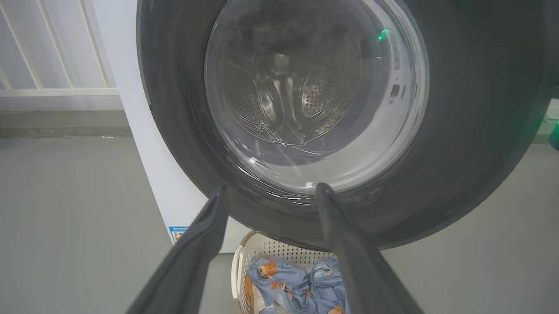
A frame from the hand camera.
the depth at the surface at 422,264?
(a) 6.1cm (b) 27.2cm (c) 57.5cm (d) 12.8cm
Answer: (c)
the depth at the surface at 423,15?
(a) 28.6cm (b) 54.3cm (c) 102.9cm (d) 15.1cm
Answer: (a)
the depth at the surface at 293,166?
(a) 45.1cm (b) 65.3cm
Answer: (a)
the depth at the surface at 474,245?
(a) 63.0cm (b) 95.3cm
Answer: (a)
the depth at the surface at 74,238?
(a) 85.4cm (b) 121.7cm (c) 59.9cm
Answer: (c)
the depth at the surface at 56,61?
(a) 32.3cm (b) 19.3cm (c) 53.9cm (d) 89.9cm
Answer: (d)
